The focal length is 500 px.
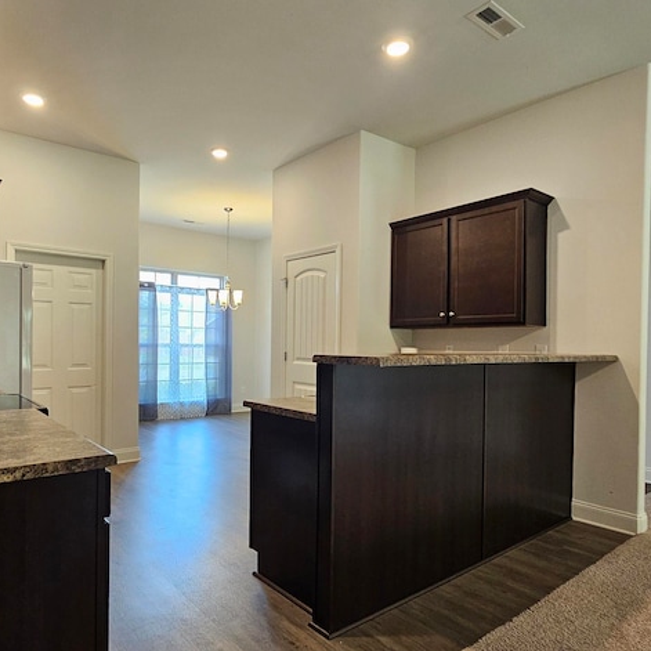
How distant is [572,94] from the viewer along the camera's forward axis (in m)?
3.78

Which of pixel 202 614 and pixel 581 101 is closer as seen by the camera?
pixel 202 614

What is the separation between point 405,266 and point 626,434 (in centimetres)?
206

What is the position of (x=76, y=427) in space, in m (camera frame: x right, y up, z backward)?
(-2.48, -1.02, -4.71)

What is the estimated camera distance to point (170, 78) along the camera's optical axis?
344 centimetres

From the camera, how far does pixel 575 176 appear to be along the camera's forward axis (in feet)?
12.3

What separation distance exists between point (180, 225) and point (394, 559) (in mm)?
6701

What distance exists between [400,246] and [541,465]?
213cm

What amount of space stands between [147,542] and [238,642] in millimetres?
1166

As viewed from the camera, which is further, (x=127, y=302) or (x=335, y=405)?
(x=127, y=302)

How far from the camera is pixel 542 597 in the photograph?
2.41 metres

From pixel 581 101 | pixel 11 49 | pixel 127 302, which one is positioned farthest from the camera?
pixel 127 302

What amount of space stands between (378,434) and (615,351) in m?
2.18

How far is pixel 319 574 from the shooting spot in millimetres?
2052

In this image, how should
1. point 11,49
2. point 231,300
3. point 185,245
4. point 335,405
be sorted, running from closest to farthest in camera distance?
1. point 335,405
2. point 11,49
3. point 231,300
4. point 185,245

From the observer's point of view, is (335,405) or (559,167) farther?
(559,167)

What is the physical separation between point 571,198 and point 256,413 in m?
2.81

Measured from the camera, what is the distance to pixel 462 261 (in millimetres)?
4041

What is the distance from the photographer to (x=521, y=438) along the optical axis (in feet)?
10.3

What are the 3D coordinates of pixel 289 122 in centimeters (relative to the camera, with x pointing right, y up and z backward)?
(-31, 169, -418)

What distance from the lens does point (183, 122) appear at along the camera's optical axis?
412 cm

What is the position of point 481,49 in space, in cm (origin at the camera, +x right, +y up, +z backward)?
(95, 171, -325)

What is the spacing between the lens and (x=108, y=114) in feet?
12.8
